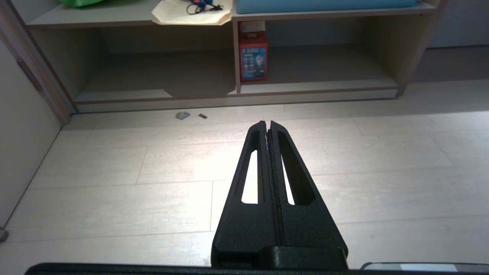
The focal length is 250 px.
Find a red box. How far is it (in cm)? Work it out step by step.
Pixel: (253, 43)
Endpoints: (252, 32), (254, 80)
Size in the image = √((254 - 252)² + (80 - 32)²) = 48 px
Real size ≈ 22.6 cm
Depth = focal length · real size / size in the image = 250 · 22.6 / 48 = 117.7 cm
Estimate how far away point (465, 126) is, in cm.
109.8
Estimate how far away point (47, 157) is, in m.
1.01
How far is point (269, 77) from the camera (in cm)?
127.4
